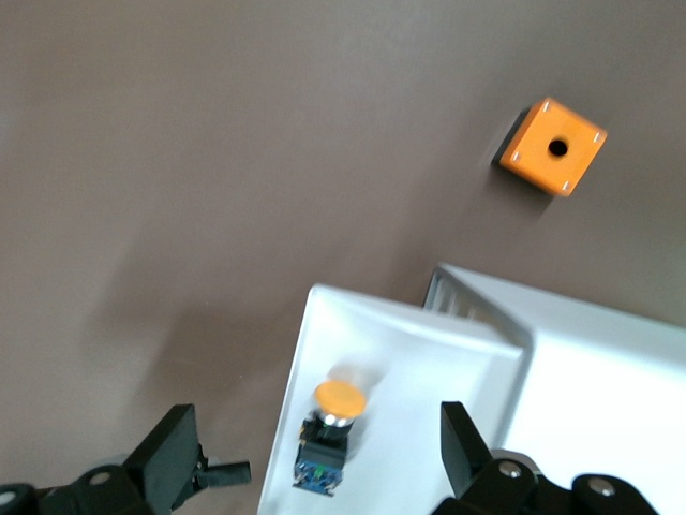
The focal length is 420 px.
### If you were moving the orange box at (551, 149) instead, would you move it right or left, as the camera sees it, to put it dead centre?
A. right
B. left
B. left

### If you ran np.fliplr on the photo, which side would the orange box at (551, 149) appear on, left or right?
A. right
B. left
B. left

